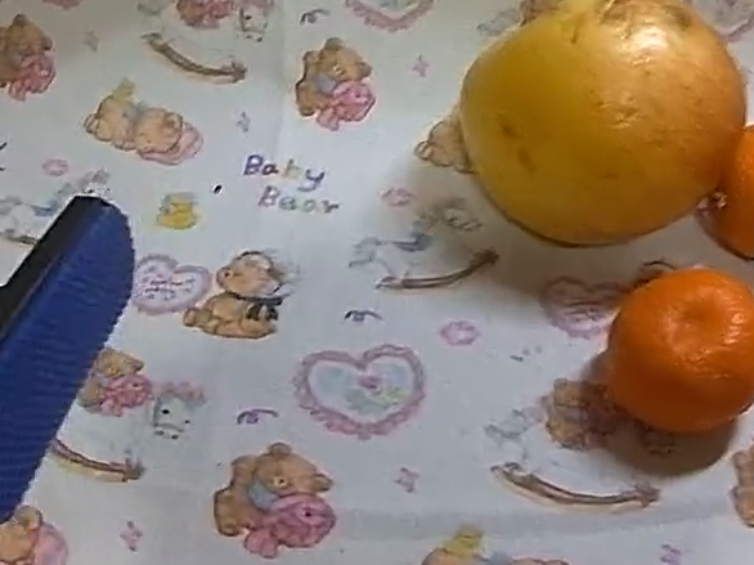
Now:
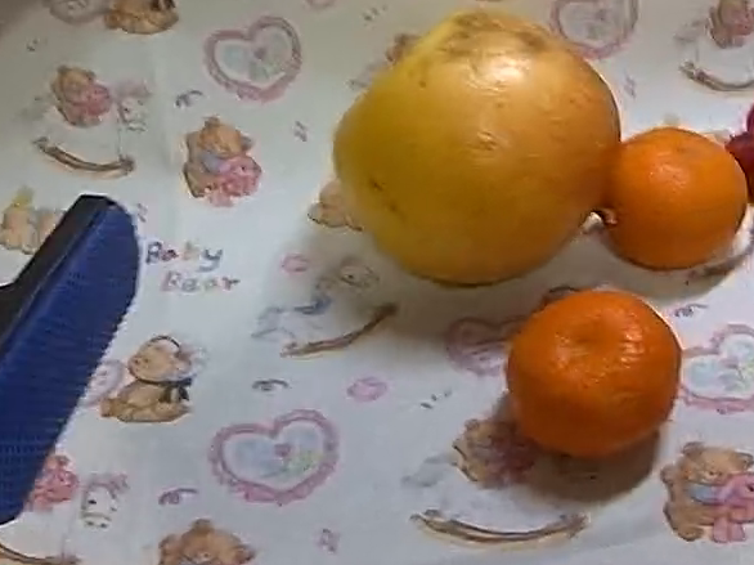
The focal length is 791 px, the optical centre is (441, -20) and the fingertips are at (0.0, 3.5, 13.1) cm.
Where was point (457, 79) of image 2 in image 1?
[608, 41]
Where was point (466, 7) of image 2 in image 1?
out of view
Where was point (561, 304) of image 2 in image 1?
[666, 278]
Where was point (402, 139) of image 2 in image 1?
[545, 90]
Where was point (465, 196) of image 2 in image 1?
[598, 156]
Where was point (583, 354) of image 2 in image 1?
[691, 330]
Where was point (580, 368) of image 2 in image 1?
[686, 344]
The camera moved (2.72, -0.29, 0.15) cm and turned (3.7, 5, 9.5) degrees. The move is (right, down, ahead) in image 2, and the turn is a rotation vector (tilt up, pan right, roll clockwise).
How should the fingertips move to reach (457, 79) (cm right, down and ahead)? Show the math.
Match in image 1: (608, 41)
Lens distortion: small
With the camera's turn undone = (608, 41) rotated by (-3.7, -5, -9.5) degrees = (550, 69)
Parallax in x = 550 - 457 = 93 px
Pixels from centre = 550 - 441 = 109 px
Depth = (focal length * move right - pixels from centre * move ahead) / parallax = (791 * 2.72 - 109 * 0.15) / 93 = (2151.52 - 16.35) / 93 = 2135.17 / 93 = 23.0 cm
Right of the camera = (x - centre x) * depth / focal length = (457 - 441) * 23.0 / 791 = 0.5 cm
Down from the camera = (y - centre y) * depth / focal length = (79 - (-20)) * 23.0 / 791 = 2.9 cm
Offset = (right, down, depth) - fingertips = (0.5, 2.9, 23.0) - (0.0, 3.5, 13.1) = (0.5, -0.6, 9.9) cm
Would closing now pinch that exact spot? no
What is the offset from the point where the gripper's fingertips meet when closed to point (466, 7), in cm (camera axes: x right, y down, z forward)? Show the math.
Match in image 1: out of view, so can't triangulate
Depth ~ 29.7 cm
Right of the camera = (x - centre x) * depth / focal length = (466 - 441) * 29.7 / 791 = 0.9 cm
Down from the camera = (y - centre y) * depth / focal length = (7 - (-20)) * 29.7 / 791 = 1.0 cm
Offset = (right, down, depth) - fingertips = (0.9, 1.0, 29.7) - (0.0, 3.5, 13.1) = (0.9, -2.5, 16.6) cm
Would closing now pinch that exact spot? no
